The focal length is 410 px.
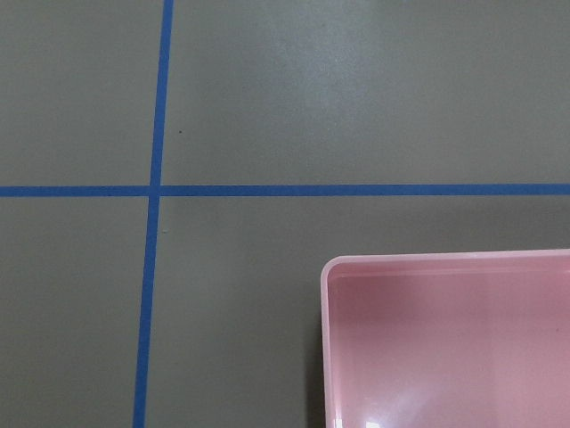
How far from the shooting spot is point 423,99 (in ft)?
1.309

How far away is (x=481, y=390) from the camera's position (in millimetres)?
344

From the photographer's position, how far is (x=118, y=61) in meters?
0.418

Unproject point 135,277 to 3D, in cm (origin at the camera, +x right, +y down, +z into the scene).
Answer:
(-13.7, 6.0, 37.8)

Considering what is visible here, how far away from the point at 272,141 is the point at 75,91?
0.207m

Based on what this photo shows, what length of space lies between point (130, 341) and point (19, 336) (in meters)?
0.103

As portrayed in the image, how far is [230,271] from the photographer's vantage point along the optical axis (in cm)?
37.6

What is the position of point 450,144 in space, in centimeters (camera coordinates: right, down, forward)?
(15.7, -6.5, 39.0)

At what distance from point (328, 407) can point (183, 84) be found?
32.6 centimetres

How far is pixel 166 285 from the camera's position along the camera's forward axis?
37.6cm

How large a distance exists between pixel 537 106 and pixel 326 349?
0.304 meters

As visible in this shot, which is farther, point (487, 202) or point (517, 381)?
point (487, 202)

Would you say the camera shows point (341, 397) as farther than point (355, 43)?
No

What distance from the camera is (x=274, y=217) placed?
38.3 centimetres

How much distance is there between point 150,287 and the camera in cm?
37.6

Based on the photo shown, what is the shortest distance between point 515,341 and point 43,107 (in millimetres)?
494

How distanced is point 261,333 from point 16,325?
0.736 feet

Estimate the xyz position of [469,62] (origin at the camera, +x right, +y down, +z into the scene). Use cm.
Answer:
(18.2, -14.7, 40.5)

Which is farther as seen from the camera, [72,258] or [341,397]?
[72,258]

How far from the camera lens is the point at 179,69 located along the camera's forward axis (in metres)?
0.414

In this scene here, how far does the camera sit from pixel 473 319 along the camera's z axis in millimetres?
356
